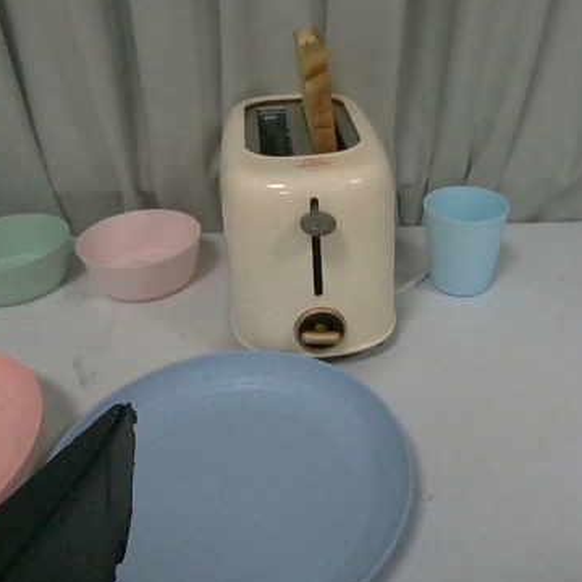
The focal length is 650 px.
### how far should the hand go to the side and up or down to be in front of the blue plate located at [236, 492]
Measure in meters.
0.060 m left and 0.256 m down in the tool frame.

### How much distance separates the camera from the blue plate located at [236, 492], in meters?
0.403 m or so.

